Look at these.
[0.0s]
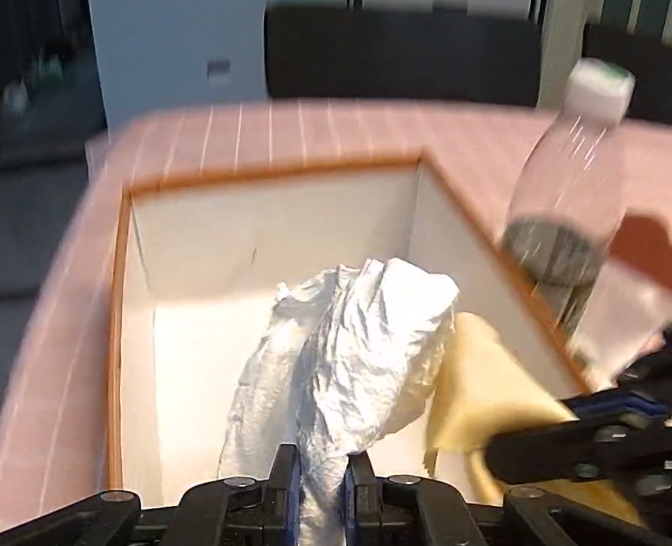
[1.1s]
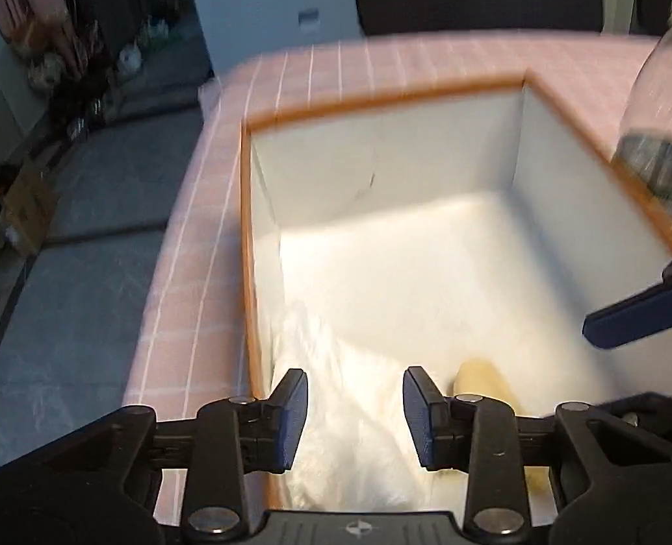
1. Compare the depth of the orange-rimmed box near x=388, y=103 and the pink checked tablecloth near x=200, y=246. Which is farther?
the pink checked tablecloth
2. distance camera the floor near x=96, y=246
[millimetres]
about 1550 millimeters
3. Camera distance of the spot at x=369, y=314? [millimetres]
about 346 millimeters
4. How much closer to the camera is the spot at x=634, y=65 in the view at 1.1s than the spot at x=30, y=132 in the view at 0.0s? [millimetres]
1765 millimeters
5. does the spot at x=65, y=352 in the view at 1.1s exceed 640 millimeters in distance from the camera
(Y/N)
Y
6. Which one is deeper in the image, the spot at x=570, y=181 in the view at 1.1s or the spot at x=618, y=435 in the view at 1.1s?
the spot at x=570, y=181 in the view at 1.1s
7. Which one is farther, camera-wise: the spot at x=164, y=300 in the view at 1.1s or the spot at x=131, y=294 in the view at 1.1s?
the spot at x=131, y=294 in the view at 1.1s
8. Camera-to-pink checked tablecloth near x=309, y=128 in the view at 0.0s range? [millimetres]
about 684 millimeters
